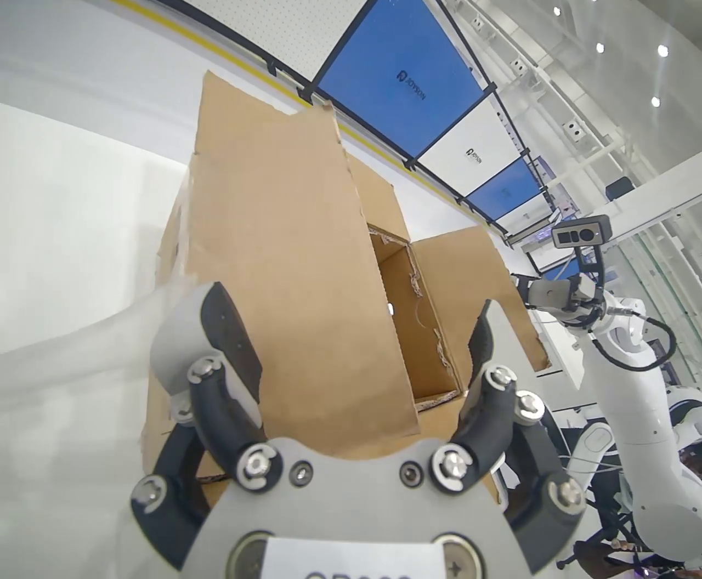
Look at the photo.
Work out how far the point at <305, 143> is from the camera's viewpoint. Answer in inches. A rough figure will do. 8 inches
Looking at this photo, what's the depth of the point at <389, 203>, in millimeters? 420 millimeters
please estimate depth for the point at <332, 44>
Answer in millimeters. 1760 millimeters
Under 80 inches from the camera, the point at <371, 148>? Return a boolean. False
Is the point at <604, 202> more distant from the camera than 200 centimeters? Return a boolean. True
